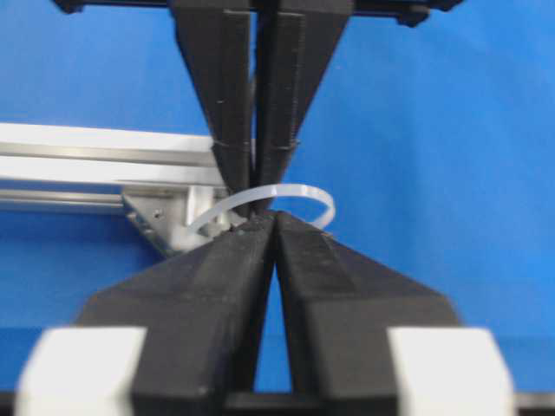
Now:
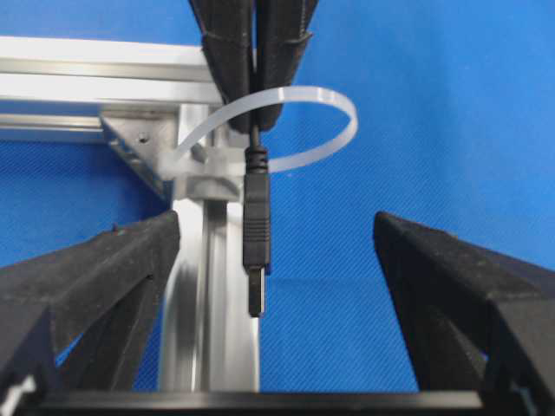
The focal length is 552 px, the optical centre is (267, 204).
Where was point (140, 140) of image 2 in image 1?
[155, 216]
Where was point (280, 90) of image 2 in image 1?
[273, 187]
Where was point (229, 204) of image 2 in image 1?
hidden
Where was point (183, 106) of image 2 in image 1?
[192, 187]
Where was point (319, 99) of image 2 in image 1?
[303, 194]
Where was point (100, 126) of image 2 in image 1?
[119, 201]
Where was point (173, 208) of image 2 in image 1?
hidden
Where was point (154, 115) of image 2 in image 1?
[167, 194]
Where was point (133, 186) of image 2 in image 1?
[146, 252]
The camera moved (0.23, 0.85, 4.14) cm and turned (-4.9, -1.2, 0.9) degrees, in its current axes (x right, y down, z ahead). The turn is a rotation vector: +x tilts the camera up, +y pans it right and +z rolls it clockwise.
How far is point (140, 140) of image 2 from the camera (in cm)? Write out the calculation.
Same point in image 1: (155, 216)
Lens distortion: small
Corrected for the turn = (155, 216) rotated by (4.9, 1.2, -0.9) degrees = (167, 170)
Shift in y = 170 - 140 = 30 px
Pixels from centre = 170 - 204 = -34 px
Depth = (focal length * move down - pixels from centre * move ahead) / shift = (552 * 0.85 - (-34) * 4.14) / 30 = (469.2 - (-140.76)) / 30 = 609.96 / 30 = 20.3 cm
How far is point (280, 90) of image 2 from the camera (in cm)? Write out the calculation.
Same point in image 1: (273, 187)
Lens distortion: small
Corrected for the turn = (273, 187) rotated by (4.9, 1.2, -0.9) degrees = (284, 139)
Shift in y = 139 - 90 = 49 px
Pixels from centre = 139 - 204 = -65 px
Depth = (focal length * move down - pixels from centre * move ahead) / shift = (552 * 0.85 - (-65) * 4.14) / 49 = (469.2 - (-269.1)) / 49 = 738.3 / 49 = 15.1 cm
